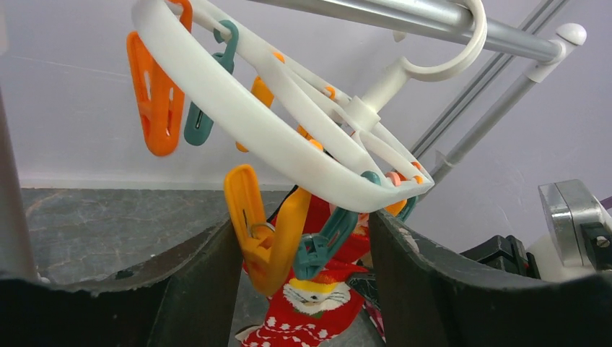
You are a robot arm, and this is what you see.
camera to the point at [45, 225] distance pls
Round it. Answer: about 0.51 m
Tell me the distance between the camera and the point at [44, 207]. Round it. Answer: about 0.52 m
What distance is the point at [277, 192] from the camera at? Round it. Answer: about 0.78 m
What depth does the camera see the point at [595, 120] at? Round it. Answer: about 0.57 m
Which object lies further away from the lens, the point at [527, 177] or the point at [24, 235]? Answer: the point at [527, 177]
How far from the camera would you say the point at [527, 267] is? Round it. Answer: about 0.21 m
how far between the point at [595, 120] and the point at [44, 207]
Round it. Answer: about 0.99 m
